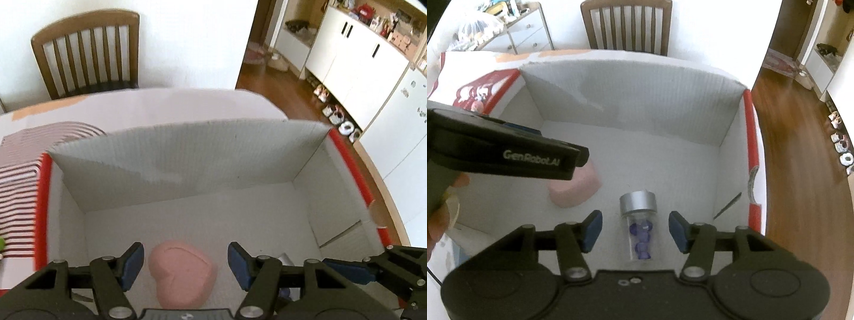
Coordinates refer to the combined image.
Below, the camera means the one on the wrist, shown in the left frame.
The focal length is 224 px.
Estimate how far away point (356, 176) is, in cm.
17.5
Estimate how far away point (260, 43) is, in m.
2.303
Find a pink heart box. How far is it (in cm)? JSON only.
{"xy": [183, 278], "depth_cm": 19.5}
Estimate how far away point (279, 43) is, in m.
2.123
